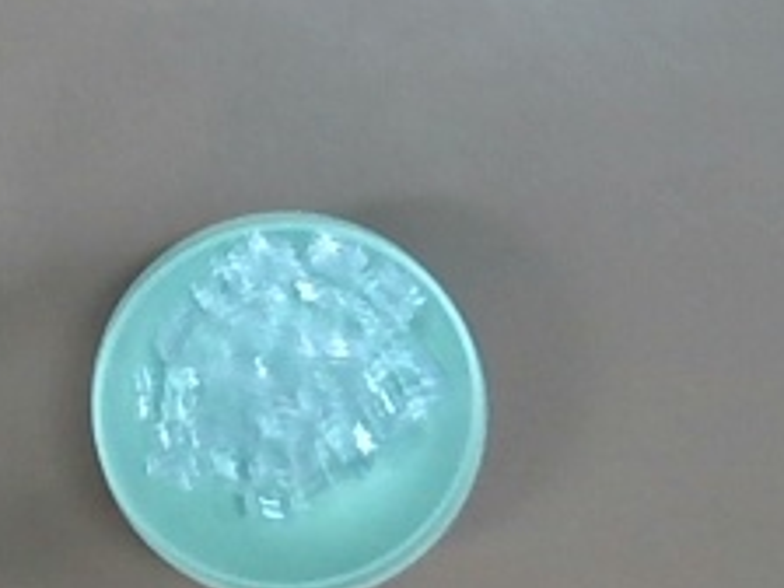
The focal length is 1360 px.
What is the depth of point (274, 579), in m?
0.48
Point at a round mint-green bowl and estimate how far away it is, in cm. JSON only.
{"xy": [379, 519], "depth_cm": 48.1}
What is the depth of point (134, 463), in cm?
48.3
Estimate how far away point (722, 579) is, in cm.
52.0
